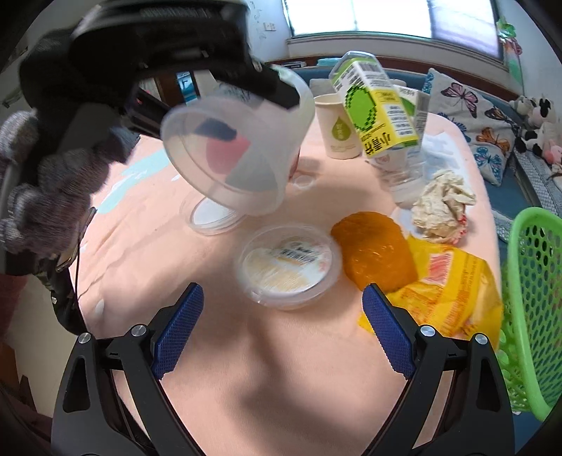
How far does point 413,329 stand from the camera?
69 millimetres

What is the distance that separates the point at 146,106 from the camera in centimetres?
11.8

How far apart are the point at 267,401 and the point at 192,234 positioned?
0.183 metres

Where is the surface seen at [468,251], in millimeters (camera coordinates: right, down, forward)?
(173, 23, 146)

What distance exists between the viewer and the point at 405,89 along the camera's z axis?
169mm

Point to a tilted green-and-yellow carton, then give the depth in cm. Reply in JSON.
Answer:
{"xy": [376, 112], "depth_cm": 17.0}

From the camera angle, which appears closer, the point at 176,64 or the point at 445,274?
the point at 176,64

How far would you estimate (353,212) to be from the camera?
0.209 m

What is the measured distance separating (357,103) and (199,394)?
0.287m

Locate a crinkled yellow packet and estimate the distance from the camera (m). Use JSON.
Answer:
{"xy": [453, 288], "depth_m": 0.105}

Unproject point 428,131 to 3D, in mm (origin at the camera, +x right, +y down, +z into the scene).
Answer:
(290, -191, 330)

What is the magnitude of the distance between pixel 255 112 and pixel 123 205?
1.168 ft

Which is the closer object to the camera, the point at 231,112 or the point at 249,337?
the point at 231,112

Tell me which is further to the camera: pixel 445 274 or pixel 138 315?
pixel 138 315

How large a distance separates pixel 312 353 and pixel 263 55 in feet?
6.511

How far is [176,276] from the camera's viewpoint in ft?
0.611

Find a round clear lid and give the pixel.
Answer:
(288, 267)

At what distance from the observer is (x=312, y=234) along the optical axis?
0.149 m

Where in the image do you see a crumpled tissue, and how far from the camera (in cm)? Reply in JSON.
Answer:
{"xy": [443, 203], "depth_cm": 14.5}

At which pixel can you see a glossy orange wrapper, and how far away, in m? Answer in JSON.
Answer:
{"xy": [376, 256], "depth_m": 0.140}

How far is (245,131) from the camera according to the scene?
0.098 meters

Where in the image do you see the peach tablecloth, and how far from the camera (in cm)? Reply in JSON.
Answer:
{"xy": [281, 386], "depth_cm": 11.0}

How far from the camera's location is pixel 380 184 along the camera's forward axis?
233mm
